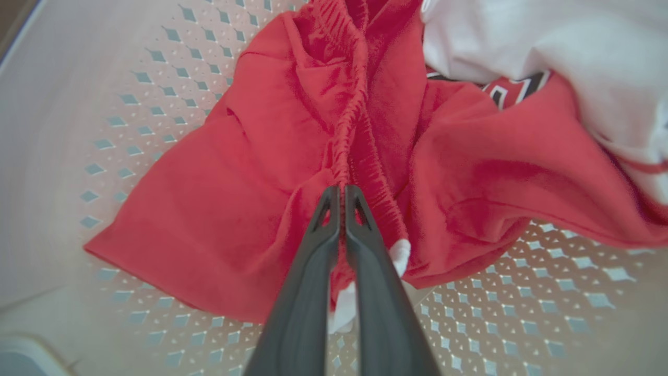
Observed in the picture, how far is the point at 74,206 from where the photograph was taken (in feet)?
0.308

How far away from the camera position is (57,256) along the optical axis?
0.084 metres

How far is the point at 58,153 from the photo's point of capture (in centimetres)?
8.7

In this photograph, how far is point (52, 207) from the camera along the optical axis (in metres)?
0.086

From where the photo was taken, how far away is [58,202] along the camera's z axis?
88 mm

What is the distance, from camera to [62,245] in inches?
3.43

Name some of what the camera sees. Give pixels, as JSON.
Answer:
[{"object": "clothing", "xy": [292, 157]}]
